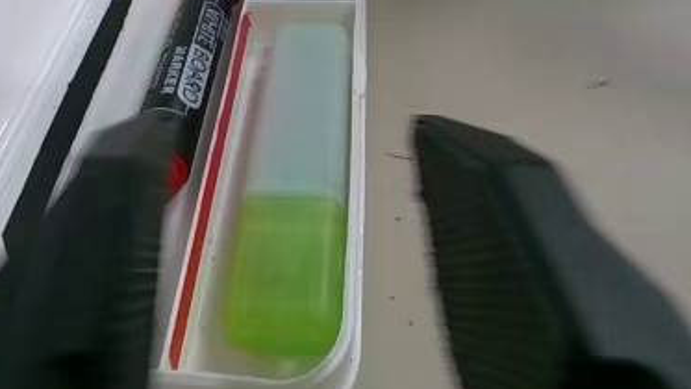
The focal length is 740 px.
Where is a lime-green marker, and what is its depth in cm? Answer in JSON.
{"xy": [286, 293], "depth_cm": 15.7}
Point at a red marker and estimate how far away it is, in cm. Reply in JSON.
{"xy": [186, 69], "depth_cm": 21.6}
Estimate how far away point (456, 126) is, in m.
0.099
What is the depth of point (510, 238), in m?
0.071
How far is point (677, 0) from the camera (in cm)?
24.8
